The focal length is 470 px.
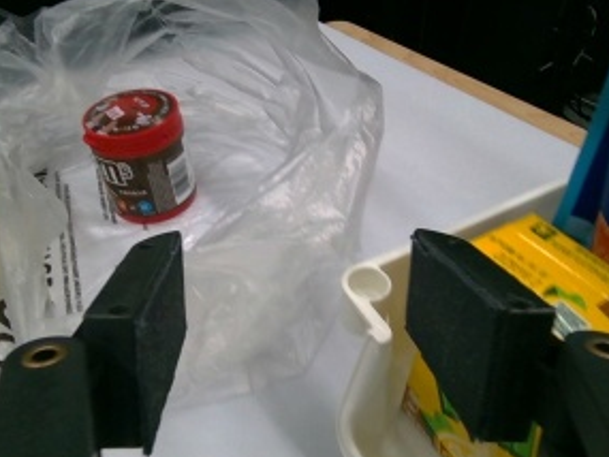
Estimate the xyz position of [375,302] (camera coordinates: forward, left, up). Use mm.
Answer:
(180, -26, -28)

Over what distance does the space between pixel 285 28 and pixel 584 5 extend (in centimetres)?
164.7

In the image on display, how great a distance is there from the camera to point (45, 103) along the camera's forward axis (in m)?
0.327

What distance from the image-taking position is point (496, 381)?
7.5cm

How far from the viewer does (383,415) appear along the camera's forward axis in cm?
20.8

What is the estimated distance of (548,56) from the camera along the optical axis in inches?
60.35

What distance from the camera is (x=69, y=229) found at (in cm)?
32.1

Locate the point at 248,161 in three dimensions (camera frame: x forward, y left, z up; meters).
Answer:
(0.377, 0.046, 0.055)

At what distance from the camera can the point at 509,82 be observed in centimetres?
159.1

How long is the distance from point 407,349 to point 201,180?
0.223 meters

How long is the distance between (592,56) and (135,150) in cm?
190.3

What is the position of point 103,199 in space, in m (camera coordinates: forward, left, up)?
(0.346, 0.156, 0.022)

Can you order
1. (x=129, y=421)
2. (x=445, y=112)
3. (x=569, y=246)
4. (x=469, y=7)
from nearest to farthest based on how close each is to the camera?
(x=129, y=421)
(x=569, y=246)
(x=445, y=112)
(x=469, y=7)

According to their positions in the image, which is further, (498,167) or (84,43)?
(498,167)

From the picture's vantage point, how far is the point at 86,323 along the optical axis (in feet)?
0.221

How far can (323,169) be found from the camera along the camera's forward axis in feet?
0.654

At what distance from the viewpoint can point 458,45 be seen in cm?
154.1

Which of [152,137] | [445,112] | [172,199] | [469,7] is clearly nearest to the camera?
[152,137]

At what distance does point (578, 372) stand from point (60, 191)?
373 millimetres

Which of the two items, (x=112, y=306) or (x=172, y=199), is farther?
(x=172, y=199)

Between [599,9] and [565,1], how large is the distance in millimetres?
333

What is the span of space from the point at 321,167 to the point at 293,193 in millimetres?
17

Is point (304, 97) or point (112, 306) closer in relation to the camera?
point (112, 306)
